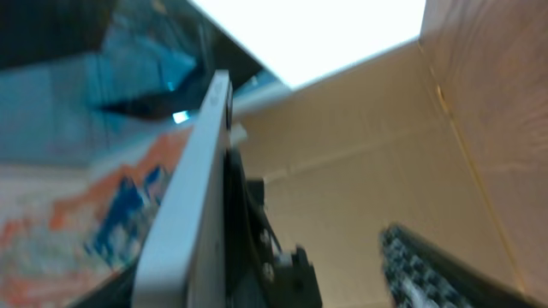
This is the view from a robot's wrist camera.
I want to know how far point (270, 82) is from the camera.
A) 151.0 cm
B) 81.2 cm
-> B)
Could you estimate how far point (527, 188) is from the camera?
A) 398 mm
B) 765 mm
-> A)
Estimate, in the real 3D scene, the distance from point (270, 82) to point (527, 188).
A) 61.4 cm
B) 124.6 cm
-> A)
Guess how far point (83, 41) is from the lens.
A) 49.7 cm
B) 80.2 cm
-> A)
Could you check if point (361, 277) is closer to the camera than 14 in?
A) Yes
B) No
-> B)
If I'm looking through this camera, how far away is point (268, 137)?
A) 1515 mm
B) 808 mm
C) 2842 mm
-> B)
